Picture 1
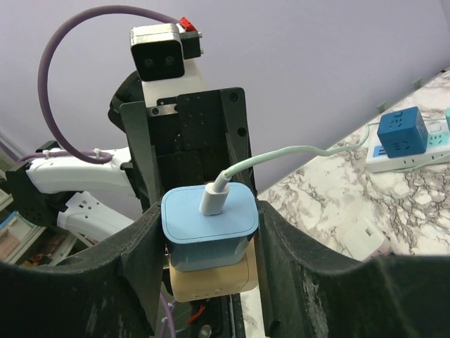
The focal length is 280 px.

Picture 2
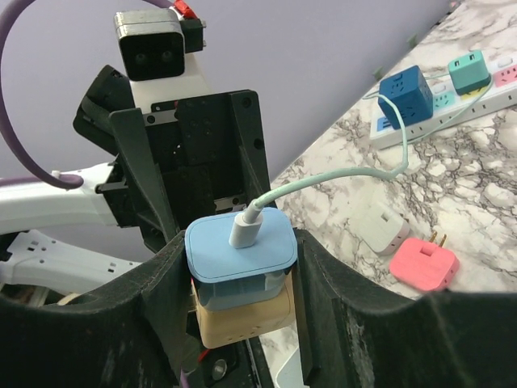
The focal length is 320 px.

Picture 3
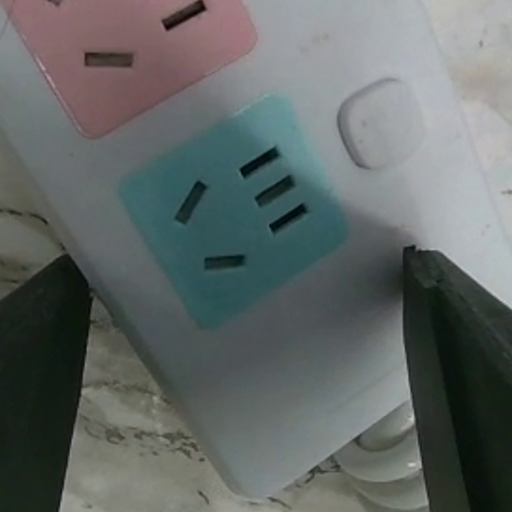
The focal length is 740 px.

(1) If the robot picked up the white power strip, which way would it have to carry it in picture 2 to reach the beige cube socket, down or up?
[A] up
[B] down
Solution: [B]
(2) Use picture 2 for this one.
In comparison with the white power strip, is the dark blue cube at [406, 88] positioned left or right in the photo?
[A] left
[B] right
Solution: [A]
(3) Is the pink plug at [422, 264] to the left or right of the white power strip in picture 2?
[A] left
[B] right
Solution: [A]
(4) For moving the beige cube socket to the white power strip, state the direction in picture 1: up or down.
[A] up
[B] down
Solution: [A]
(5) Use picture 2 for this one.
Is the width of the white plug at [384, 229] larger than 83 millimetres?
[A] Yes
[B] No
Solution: [B]
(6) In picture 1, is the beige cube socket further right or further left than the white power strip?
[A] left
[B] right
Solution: [A]
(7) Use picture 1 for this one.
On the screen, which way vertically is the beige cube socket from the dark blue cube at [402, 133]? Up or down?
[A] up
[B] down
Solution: [B]
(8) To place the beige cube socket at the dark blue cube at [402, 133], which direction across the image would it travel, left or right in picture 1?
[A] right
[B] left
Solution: [A]
